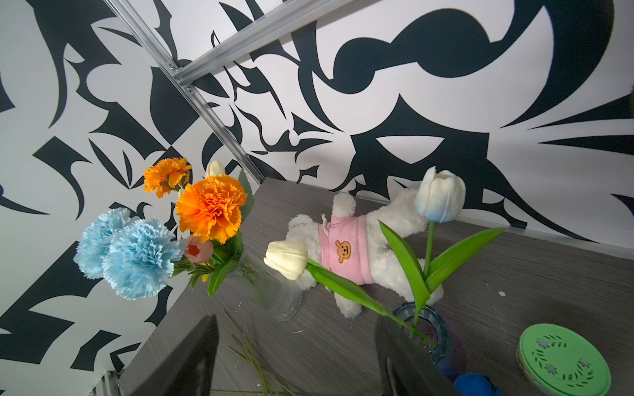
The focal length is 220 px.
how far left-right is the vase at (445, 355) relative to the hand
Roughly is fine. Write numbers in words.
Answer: One hundred forty-two millimetres to the right
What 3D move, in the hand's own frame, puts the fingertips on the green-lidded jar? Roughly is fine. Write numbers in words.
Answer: Two hundred eighty-six millimetres to the right / one hundred seventy-five millimetres down / eighty-two millimetres forward
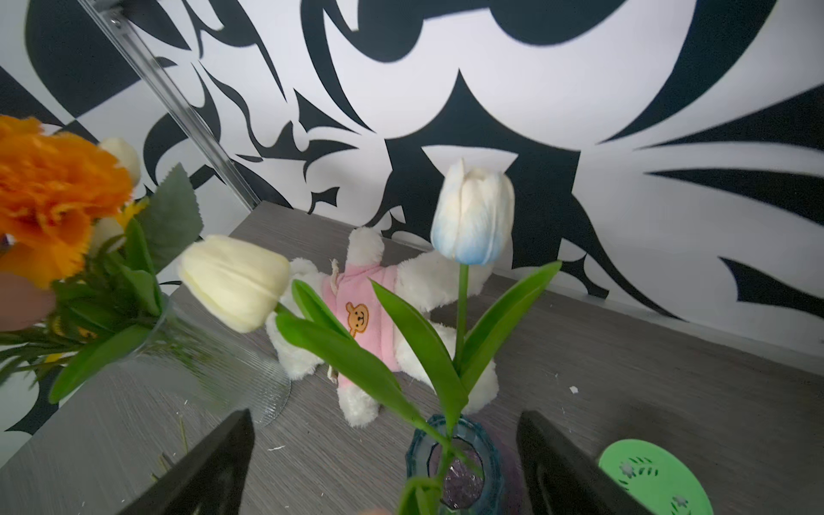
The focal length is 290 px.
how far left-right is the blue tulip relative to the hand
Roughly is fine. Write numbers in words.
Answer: Thirty-three millimetres to the right
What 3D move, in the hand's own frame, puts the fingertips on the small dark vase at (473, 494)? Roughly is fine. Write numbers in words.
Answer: Forty-six millimetres to the right / one hundred twelve millimetres down / thirty-six millimetres forward
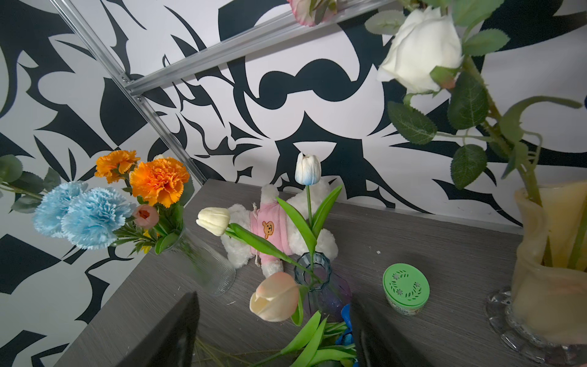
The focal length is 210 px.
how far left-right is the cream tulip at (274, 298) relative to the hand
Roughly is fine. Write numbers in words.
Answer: Eight millimetres to the left
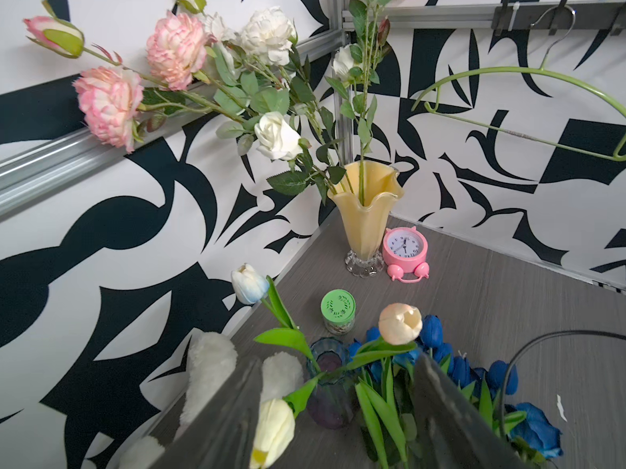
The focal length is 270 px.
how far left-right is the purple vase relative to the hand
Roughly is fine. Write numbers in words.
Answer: Three millimetres to the right
